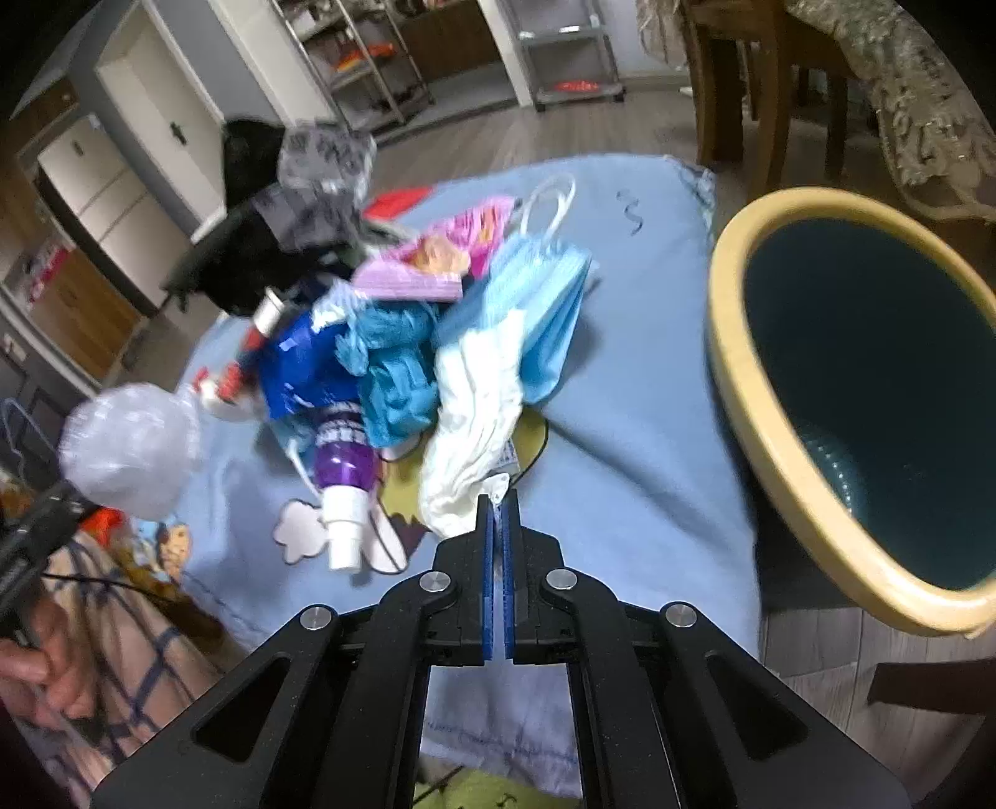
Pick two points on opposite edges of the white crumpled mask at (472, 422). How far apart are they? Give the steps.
Real size: about 3.0 cm
Edges: (438, 418), (514, 428)
Size in the image = sqrt((514 - 438)^2 + (428 - 418)^2) = 77 px
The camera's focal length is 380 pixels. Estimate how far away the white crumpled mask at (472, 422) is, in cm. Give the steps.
Depth = focal length * real size / size in the image = 380 * 3.0 / 77 = 14.8 cm
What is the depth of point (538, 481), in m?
0.163
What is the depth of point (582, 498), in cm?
15.2
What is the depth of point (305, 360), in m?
0.163
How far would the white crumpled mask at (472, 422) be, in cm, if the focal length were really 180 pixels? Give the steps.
Depth = focal length * real size / size in the image = 180 * 3.0 / 77 = 7.0 cm
